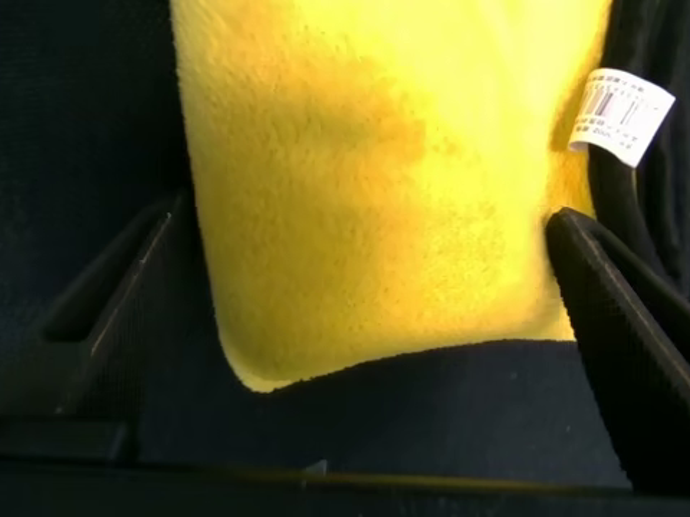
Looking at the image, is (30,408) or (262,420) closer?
(30,408)

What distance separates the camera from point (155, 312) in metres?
0.09

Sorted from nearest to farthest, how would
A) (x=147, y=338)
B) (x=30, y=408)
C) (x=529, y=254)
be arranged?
(x=30, y=408)
(x=147, y=338)
(x=529, y=254)

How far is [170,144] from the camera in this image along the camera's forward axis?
0.12 metres

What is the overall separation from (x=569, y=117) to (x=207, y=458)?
14.1cm

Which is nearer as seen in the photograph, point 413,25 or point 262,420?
point 413,25

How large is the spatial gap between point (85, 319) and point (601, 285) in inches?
3.79

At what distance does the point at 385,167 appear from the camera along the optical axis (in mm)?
100

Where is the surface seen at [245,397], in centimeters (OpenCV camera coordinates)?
(-3.0, 4.1, 13.7)

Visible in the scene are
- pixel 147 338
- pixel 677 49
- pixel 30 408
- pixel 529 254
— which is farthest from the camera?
pixel 677 49

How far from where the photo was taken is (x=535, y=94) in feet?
0.41

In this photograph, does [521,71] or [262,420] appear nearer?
[521,71]

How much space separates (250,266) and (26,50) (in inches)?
2.66

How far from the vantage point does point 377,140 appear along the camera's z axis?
9.9cm

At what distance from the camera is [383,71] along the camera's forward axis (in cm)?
9.7

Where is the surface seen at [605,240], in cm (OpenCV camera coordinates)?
(5.6, -0.4, 10.3)

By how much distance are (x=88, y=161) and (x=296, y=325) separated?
0.06 m

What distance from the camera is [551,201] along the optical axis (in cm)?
12.5

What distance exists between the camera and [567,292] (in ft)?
0.35

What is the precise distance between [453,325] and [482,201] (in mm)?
30

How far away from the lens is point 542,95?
12.6 cm

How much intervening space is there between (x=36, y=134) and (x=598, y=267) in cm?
12.3

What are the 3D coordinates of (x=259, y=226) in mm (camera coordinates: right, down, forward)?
(-18, -7, 98)
